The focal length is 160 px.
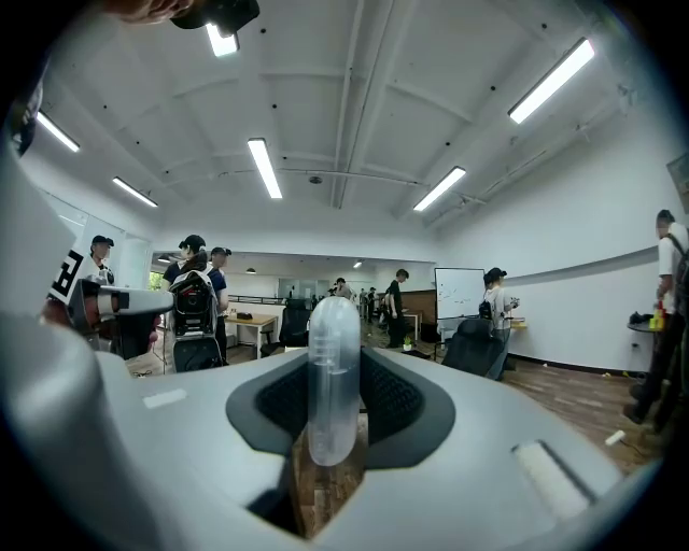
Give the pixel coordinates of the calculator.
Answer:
(332, 356)

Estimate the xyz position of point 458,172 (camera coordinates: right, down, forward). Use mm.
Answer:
(1505, -1321, 1713)

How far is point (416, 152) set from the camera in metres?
2.16

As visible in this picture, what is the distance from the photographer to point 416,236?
13.374ft

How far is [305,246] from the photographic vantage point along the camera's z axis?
3.65 m

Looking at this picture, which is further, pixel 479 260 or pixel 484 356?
pixel 479 260

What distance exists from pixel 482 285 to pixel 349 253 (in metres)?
2.93

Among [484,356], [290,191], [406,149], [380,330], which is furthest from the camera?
[380,330]

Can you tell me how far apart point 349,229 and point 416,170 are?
195.7 cm

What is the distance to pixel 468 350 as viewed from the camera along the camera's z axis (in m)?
1.05

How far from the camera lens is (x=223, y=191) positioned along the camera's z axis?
3.33 metres

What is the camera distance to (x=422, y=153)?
2.16 m

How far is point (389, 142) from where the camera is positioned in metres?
2.06

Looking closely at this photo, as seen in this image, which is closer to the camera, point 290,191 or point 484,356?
point 484,356

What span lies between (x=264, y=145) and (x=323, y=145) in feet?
3.82

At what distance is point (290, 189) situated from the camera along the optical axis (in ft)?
11.14

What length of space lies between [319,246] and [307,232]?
443 millimetres

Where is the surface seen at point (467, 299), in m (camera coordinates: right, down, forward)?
(2.254, 0.525, 2.557)
